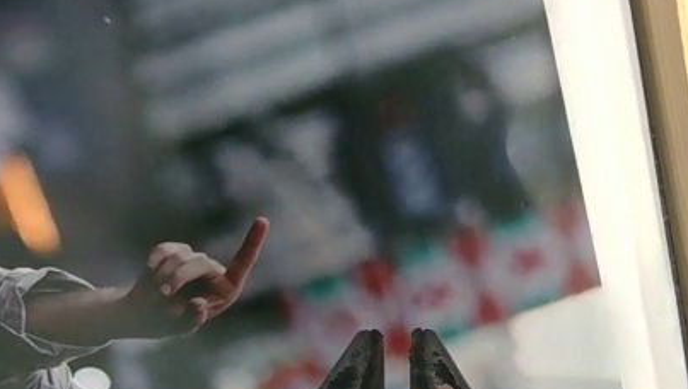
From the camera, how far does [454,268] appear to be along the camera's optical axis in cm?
16.1

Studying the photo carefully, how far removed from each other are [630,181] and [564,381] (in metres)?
0.051

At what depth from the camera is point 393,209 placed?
15.5cm

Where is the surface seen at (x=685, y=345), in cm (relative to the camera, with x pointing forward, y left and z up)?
(17.2, -8.4, -3.7)

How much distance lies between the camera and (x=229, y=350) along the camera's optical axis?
16.4 centimetres

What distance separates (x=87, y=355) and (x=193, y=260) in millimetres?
33

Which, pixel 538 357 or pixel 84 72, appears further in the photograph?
pixel 538 357

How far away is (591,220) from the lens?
15.9 cm

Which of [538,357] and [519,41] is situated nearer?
[519,41]

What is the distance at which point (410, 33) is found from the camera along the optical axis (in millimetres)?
144

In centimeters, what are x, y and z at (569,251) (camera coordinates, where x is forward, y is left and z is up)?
(16.1, -5.1, -1.3)

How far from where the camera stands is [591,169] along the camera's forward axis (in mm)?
156

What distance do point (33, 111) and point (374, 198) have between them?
6.7 cm

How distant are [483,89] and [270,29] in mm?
43

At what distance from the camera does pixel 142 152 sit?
0.148 metres

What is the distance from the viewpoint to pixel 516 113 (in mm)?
151

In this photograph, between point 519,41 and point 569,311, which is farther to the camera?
point 569,311

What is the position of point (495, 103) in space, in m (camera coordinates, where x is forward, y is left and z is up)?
(0.150, -0.031, 0.018)

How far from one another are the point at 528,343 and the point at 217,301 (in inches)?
2.82

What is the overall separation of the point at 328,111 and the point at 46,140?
54 mm

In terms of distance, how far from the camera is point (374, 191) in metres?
0.154
